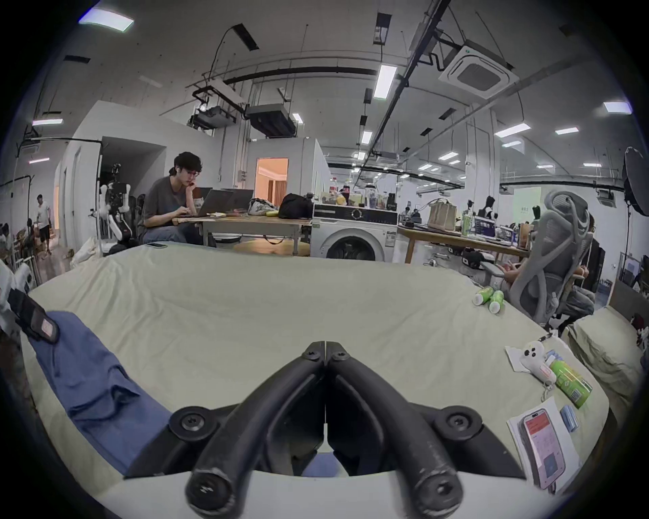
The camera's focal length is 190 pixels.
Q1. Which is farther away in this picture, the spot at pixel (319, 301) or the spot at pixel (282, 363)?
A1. The spot at pixel (319, 301).

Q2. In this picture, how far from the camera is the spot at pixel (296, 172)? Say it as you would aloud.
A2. Five thousand eight hundred twenty-two millimetres.

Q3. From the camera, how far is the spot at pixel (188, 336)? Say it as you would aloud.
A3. Three hundred ten millimetres.

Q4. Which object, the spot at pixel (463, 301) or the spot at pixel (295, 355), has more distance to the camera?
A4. The spot at pixel (463, 301).

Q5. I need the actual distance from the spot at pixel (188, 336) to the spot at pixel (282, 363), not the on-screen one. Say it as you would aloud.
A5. Two hundred ten millimetres.

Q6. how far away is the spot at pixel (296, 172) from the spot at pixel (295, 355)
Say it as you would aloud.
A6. Six thousand three hundred forty-five millimetres.

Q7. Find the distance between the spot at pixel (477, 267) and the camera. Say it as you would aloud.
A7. Three thousand fifty-seven millimetres.

